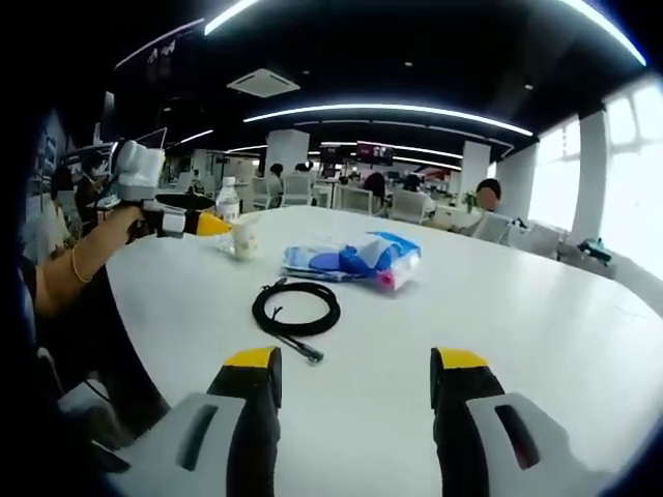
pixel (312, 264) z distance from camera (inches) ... 17.5
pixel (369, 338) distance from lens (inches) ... 10.4
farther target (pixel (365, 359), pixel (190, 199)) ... pixel (190, 199)
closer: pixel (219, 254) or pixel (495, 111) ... pixel (219, 254)
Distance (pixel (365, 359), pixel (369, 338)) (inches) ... 1.6
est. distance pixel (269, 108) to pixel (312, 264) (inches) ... 194.9
